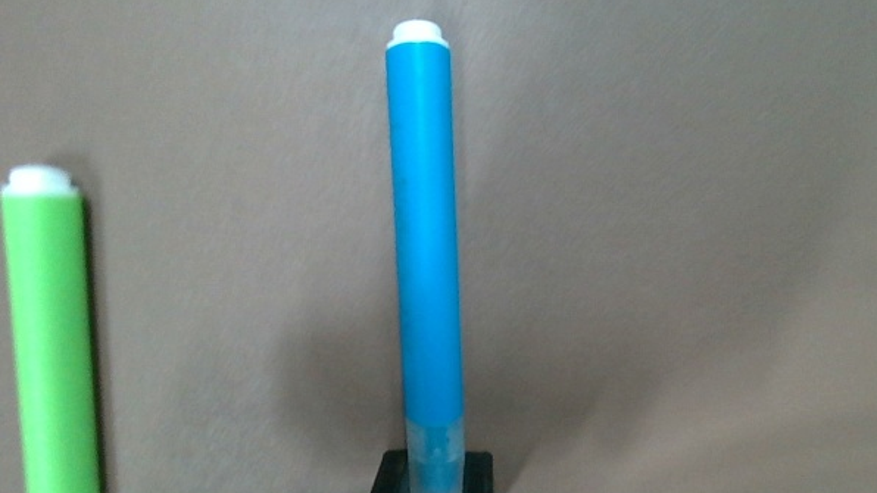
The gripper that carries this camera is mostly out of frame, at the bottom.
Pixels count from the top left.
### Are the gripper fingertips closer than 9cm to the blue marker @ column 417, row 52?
no

